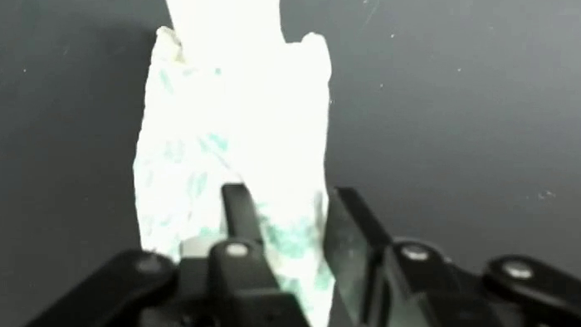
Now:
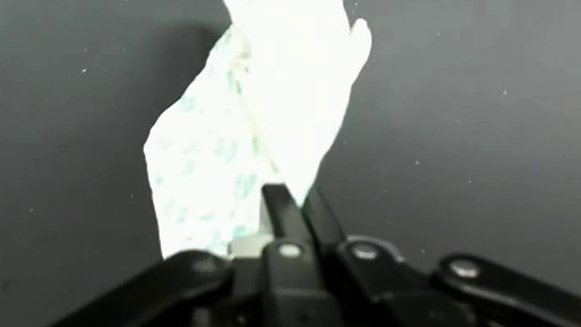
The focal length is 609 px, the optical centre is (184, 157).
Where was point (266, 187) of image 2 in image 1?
moved
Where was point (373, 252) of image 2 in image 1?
on the gripper
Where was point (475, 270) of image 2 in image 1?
on the gripper
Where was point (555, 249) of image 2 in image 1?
[519, 55]
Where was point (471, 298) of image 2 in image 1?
on the gripper
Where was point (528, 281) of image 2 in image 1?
on the gripper
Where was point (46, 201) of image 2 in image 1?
out of view
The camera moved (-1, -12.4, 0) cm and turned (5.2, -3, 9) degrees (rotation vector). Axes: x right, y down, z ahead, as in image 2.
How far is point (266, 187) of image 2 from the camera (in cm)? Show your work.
Same point in image 1: it moved, so can't triangulate
Depth ≈ 16.4 cm
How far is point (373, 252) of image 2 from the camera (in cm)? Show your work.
Same point in image 1: it moves with the camera, so can't triangulate
Depth ≈ 12.8 cm
